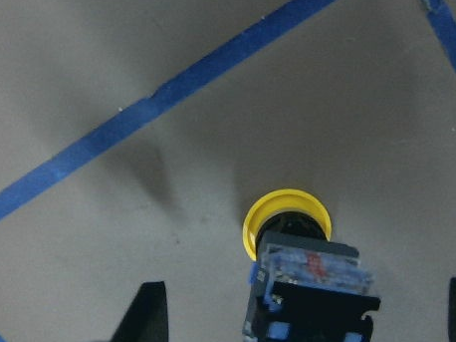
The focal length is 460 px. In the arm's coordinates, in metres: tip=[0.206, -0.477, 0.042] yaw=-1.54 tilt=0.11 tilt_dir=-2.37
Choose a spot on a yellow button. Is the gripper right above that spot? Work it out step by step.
Yellow button: pixel (258, 214)
Where the gripper would land: (304, 289)
Offset right in the picture ≈ -0.013 m
Offset up in the picture ≈ 0.010 m
Picture right, in the arm's axes = (cos(yaw), sin(yaw)) = (cos(-1.54), sin(-1.54)) = (0.031, -1.000)
Picture up, in the arm's axes = (-sin(yaw), cos(yaw)) = (1.000, 0.031)
Move = offset right × picture right + offset up × picture up = -0.013 × (0.031, -1.000) + 0.010 × (1.000, 0.031) = (0.010, 0.013) m
Goal = tip + move = (0.206, -0.477) + (0.010, 0.013) = (0.216, -0.464) m
Length of the move = √(0.010² + 0.013²) = 0.016 m
Lined up (within 0.02 m)? 0.016 < 0.02, so yes
